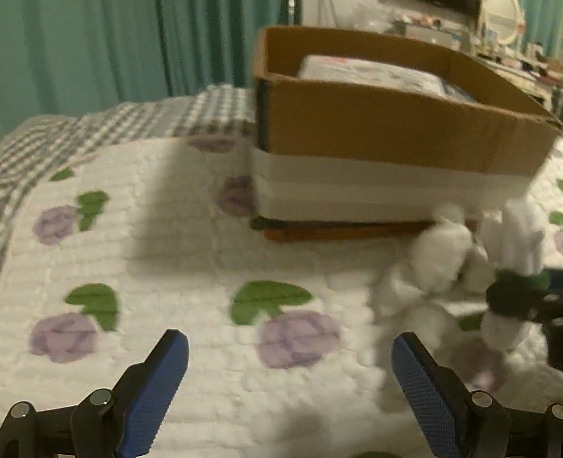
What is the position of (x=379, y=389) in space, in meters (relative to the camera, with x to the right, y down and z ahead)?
(0.048, 0.078, 0.131)

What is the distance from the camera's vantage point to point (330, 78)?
0.642ft

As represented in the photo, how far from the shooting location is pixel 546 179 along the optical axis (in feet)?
0.868

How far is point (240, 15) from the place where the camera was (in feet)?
5.330

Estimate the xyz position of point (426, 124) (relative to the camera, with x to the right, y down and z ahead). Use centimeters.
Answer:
(7.1, -5.3, 13.5)

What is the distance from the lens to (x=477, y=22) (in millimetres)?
1517

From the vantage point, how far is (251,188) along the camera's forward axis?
0.230 m

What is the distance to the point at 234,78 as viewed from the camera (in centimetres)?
191.8

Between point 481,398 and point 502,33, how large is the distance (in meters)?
2.652

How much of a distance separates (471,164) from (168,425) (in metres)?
0.206

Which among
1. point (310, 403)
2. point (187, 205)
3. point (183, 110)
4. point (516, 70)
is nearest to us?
point (310, 403)

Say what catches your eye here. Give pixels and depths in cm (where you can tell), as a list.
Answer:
- toy (445,258): 16.6 cm
- mirror (505,8)
- box (390,128): 13.7 cm

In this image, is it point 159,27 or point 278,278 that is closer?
point 278,278

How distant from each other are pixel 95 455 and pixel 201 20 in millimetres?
2159

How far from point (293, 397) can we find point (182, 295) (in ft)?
0.272

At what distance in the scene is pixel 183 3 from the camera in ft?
4.948

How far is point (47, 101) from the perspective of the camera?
0.693 metres
